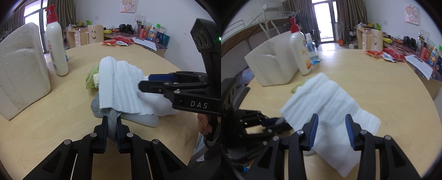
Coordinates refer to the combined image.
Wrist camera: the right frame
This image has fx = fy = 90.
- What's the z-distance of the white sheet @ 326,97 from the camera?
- Looks like 143 millimetres.
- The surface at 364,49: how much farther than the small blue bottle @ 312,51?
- It's 1151 millimetres deeper.
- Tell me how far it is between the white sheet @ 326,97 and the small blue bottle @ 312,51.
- roughly 231 millimetres
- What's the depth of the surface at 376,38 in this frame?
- Its depth is about 624 millimetres.
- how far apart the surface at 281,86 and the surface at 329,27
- My estimate is 3679 millimetres.
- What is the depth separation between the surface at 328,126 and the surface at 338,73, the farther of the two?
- Something like 119 millimetres.
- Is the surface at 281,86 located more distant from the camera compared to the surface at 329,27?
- No
